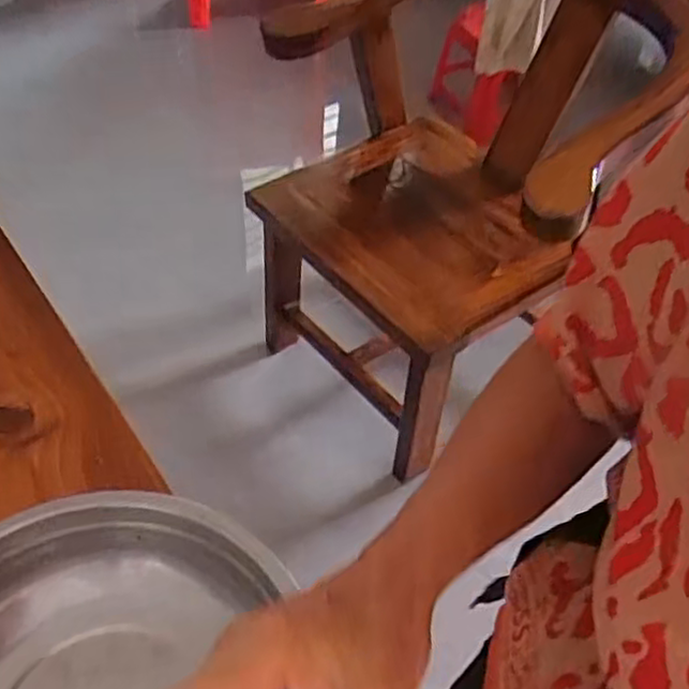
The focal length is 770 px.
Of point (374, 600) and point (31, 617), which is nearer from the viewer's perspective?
point (374, 600)

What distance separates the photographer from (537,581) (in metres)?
0.45

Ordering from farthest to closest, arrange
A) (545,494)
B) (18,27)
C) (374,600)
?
1. (18,27)
2. (545,494)
3. (374,600)

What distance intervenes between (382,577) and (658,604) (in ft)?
0.33

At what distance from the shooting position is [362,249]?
1161mm

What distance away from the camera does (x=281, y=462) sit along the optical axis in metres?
1.40

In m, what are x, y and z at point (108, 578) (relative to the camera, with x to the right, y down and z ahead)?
(-0.151, 0.149, 0.481)

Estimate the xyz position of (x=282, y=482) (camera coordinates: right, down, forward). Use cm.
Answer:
(-11.3, 24.8, 137.2)

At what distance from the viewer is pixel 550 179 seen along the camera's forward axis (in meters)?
0.95

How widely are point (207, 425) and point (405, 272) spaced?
49.3 cm

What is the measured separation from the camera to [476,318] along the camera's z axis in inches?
44.62

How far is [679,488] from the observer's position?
11.47 inches

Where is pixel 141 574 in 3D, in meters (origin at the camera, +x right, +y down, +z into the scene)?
(-0.131, 0.148, 0.487)

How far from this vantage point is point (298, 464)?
139.9 centimetres

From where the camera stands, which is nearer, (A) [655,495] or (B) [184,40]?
(A) [655,495]

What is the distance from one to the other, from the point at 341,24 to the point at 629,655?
1.06m

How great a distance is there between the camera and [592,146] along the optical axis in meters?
0.97

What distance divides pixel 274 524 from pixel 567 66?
895mm

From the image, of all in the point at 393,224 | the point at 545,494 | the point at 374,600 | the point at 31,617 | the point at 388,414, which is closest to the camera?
the point at 374,600

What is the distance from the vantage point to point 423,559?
310mm

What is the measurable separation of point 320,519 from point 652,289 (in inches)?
42.73

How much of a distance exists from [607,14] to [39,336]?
3.322 feet
